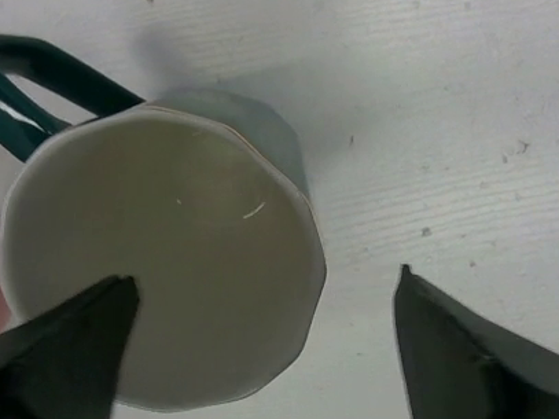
Out of the spot at (357, 59) and the dark green mug located at (170, 260), the one further from the camera is the spot at (357, 59).
The distance separating the spot at (32, 414) and the dark green mug located at (170, 260) is roughly 11 cm.
Between the spot at (15, 154) and the spot at (32, 414), the object deeper in the scene is the spot at (15, 154).
Of the spot at (7, 379) and the spot at (51, 18), the more distant from the viewpoint is the spot at (51, 18).
The camera depth at the spot at (91, 35) is 23 cm.
The z-distance from the camera to the spot at (217, 66) is 23 cm.
distance from the spot at (51, 18) to the spot at (91, 35) is roughly 2 cm
